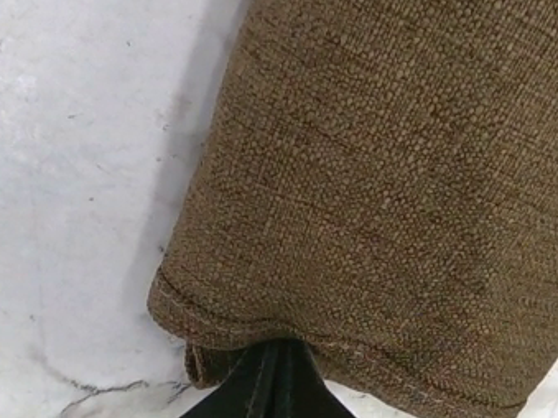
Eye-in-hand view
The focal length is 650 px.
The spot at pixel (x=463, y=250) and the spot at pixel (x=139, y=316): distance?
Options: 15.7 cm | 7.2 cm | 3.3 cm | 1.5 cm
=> 7.2 cm
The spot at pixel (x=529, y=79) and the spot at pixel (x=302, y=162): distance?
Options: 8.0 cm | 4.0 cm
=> 4.0 cm
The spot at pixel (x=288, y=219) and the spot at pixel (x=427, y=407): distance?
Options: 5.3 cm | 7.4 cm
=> 5.3 cm
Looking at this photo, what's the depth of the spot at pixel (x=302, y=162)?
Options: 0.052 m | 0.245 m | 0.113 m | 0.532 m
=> 0.113 m
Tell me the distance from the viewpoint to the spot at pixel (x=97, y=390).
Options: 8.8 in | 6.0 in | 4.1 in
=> 6.0 in
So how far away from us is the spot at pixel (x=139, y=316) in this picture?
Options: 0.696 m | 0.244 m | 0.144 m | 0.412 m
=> 0.144 m
